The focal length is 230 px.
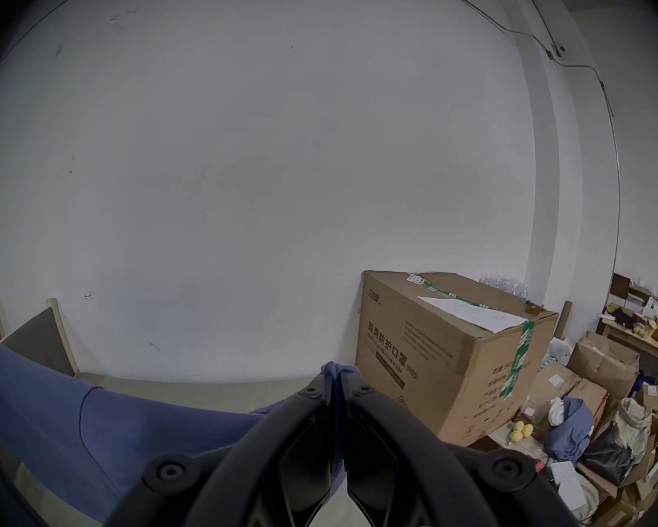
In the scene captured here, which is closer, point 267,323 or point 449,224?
point 267,323

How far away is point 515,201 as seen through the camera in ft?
3.82

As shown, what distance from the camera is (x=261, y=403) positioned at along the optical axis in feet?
2.56

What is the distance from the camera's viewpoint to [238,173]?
0.76 meters

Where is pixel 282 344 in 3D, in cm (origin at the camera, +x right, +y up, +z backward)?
(-19.9, -33.7, -92.7)

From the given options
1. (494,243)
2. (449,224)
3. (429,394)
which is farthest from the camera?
(494,243)

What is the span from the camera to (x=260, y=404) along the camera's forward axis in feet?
2.54

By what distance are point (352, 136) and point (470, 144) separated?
67.8 centimetres

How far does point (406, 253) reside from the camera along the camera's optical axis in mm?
1004

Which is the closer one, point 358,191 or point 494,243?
point 358,191

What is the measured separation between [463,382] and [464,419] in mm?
175

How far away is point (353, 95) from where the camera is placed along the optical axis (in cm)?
79.2

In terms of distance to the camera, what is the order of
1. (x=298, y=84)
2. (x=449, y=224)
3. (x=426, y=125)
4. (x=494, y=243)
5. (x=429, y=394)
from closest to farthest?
(x=429, y=394) < (x=298, y=84) < (x=426, y=125) < (x=449, y=224) < (x=494, y=243)

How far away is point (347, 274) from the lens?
94.7cm

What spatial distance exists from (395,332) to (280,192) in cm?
63.0

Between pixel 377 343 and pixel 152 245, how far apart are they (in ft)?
3.04

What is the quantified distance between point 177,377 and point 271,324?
0.52 meters

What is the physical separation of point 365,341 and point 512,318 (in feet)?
1.96

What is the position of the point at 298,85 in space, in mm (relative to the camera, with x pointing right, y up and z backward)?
(-127, 689, -732)

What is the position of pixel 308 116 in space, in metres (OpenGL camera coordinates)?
(-0.083, 0.556, -0.771)

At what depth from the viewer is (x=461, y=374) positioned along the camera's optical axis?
43.0cm

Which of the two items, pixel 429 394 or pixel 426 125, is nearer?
pixel 429 394

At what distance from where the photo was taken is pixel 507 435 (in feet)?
1.79
